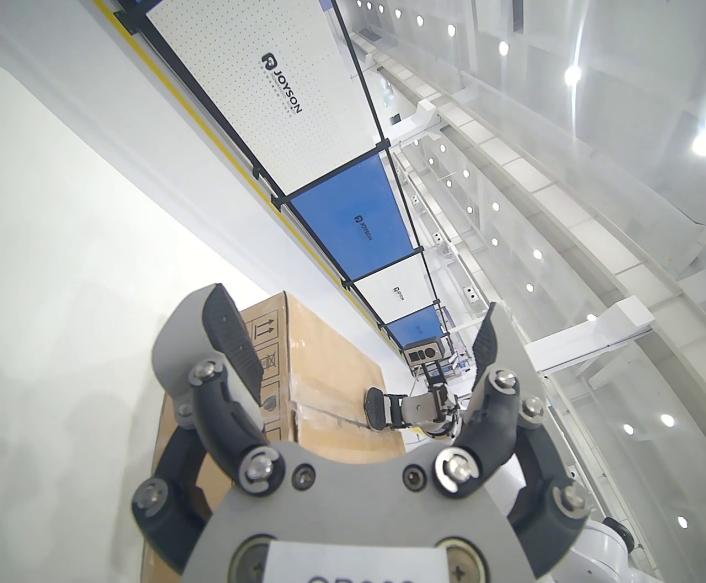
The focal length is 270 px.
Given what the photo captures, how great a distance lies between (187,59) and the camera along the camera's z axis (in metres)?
1.557

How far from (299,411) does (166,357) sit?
16.5cm

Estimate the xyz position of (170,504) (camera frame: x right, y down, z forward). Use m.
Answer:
(-0.048, 0.054, 0.062)

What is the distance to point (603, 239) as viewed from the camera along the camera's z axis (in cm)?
465.0

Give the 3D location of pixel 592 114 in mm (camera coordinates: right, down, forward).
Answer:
(3849, -2966, 4020)

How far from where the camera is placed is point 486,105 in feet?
19.239

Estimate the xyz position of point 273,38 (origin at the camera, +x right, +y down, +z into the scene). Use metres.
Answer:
(-0.560, -1.613, 1.583)

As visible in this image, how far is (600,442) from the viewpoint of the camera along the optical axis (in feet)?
17.477

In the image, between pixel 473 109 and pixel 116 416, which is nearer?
pixel 116 416

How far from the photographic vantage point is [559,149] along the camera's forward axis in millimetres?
4861

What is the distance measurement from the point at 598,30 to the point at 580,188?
2581mm

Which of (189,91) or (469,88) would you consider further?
(469,88)

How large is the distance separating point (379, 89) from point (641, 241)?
7.115 metres

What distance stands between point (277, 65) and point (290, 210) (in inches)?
44.34

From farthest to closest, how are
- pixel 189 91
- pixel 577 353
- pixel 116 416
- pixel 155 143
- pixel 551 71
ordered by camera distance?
pixel 577 353, pixel 551 71, pixel 189 91, pixel 155 143, pixel 116 416

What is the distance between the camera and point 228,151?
1982 millimetres

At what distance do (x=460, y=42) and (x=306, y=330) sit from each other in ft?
25.700

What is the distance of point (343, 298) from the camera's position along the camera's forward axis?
3.306m

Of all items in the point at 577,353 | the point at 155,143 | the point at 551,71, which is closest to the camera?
the point at 155,143

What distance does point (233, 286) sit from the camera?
461mm

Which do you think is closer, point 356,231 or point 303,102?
point 303,102

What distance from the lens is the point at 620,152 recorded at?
154.55 inches

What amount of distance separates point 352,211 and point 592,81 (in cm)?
458.5
